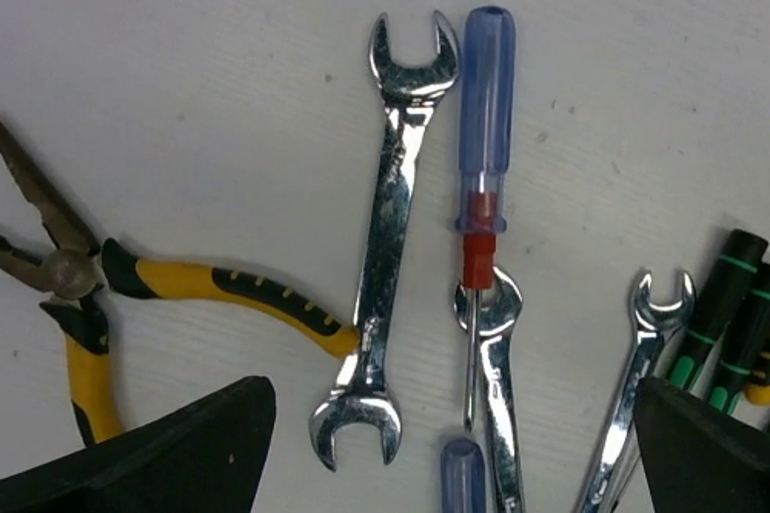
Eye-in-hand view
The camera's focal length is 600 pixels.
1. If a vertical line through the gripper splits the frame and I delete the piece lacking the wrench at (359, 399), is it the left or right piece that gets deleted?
Right
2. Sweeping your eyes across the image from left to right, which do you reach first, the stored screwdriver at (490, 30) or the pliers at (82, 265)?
The pliers
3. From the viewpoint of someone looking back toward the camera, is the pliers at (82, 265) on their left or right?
Right
